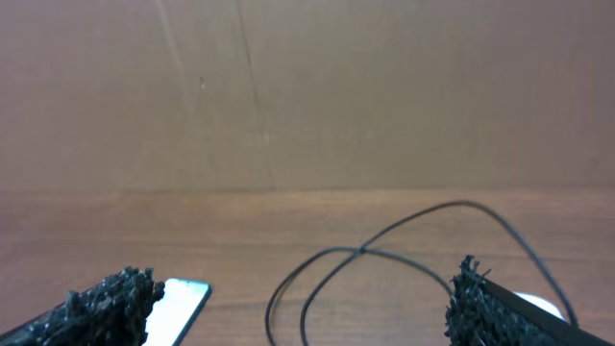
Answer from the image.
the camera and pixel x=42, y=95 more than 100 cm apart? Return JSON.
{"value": false}

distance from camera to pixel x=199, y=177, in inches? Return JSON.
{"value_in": 26.5}

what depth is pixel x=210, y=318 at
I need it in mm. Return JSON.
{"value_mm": 394}

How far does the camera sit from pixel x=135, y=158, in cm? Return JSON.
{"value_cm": 68.2}

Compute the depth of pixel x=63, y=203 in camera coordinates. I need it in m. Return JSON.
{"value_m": 0.726}

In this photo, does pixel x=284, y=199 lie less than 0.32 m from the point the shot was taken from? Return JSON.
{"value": false}

